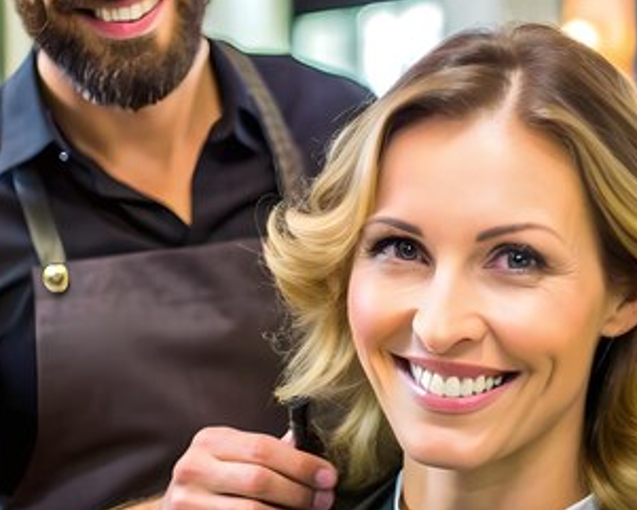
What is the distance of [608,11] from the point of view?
2455mm

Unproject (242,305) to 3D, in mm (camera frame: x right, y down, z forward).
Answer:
(-91, 60, 1645)

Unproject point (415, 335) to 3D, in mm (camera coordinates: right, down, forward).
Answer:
(84, 69, 1202)

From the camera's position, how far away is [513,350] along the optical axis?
3.87 ft

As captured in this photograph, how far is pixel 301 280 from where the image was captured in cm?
135

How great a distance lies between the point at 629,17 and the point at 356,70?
464 centimetres

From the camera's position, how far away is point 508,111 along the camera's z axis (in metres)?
1.20

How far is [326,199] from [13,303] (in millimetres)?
441

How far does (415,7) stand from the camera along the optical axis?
6.76 meters

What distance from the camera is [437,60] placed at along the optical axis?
1261 millimetres

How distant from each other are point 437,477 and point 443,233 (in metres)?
0.28

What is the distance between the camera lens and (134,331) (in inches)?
63.0

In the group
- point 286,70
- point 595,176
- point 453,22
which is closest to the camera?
point 595,176

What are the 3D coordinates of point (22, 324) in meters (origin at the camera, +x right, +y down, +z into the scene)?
(-0.34, 0.08, 1.57)

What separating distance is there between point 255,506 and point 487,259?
13.3 inches

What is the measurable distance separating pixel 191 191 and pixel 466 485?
1.76ft

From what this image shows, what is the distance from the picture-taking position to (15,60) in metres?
4.03

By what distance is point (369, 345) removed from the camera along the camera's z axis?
1.25 m

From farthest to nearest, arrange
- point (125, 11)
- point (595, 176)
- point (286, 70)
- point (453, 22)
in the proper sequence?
point (453, 22), point (286, 70), point (125, 11), point (595, 176)

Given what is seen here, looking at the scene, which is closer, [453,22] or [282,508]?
[282,508]

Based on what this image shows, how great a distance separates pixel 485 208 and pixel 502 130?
0.07 metres

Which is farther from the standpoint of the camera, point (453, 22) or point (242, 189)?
point (453, 22)

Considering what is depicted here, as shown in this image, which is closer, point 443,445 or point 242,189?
point 443,445
